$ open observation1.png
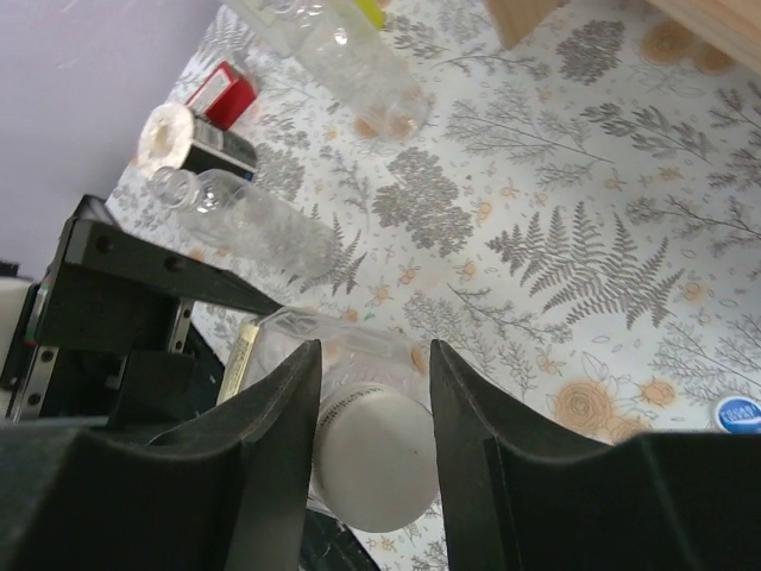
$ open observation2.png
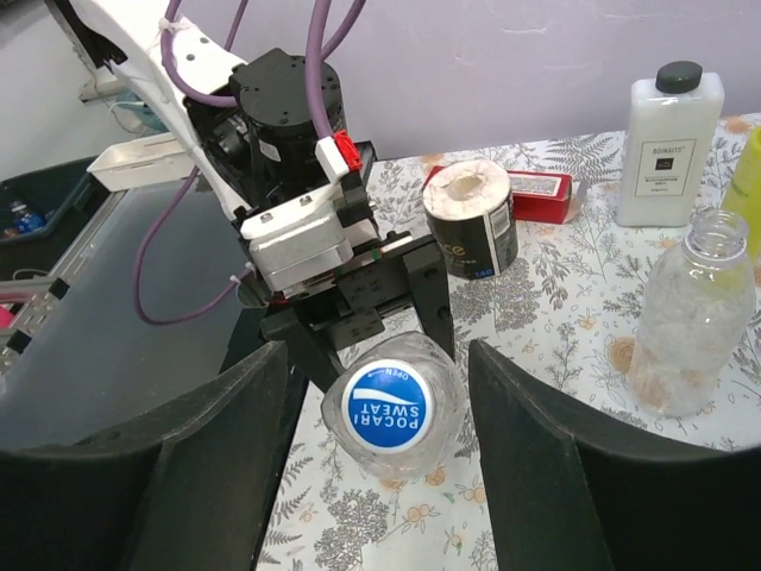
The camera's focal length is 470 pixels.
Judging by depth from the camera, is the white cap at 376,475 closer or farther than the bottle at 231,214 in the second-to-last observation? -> closer
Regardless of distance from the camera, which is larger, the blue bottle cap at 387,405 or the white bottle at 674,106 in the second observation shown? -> the white bottle
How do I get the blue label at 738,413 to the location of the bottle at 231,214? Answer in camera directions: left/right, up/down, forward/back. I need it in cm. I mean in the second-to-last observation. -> 36.4 centimetres left; 14.5 centimetres up; 6.7 centimetres forward
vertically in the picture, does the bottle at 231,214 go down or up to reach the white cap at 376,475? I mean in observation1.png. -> down
